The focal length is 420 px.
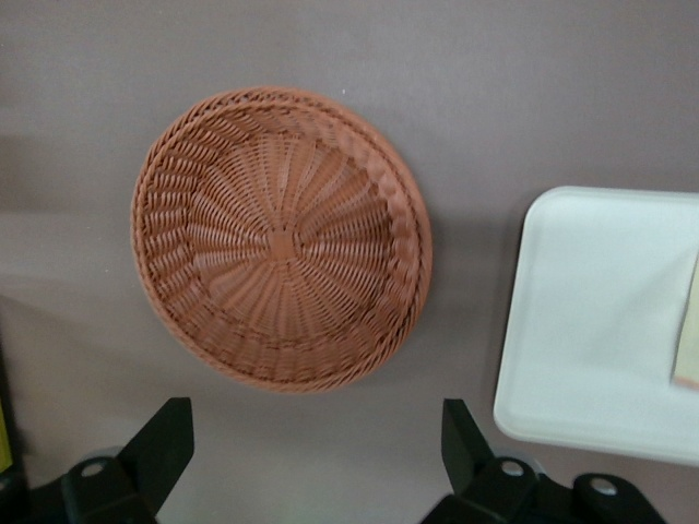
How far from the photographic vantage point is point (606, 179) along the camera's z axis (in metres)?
0.38

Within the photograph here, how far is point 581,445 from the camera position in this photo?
44.7cm

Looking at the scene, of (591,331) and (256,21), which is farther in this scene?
(591,331)

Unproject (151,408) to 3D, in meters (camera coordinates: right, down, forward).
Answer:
(-0.260, 0.182, 0.544)

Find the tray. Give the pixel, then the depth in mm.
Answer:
(601, 317), 410 mm

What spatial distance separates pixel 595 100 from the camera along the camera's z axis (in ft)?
1.18

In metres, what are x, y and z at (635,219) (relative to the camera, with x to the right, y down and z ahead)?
(0.255, -0.043, 0.380)

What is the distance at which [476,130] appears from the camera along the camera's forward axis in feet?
1.26

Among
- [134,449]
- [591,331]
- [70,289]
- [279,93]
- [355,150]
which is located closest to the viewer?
[134,449]

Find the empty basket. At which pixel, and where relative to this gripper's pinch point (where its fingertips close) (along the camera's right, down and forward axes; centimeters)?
(282,241), offset (-5.9, -7.9, 26.6)

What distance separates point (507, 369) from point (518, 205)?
171mm

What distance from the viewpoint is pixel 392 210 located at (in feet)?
1.29

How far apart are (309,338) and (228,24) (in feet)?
1.05

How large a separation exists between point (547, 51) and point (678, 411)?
0.37 m

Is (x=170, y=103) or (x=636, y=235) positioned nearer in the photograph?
(x=636, y=235)

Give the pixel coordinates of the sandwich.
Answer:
[688, 340]

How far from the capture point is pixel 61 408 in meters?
0.57

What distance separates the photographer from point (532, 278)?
1.347 ft

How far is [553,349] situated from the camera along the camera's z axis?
427mm

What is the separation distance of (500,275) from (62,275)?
50.5cm
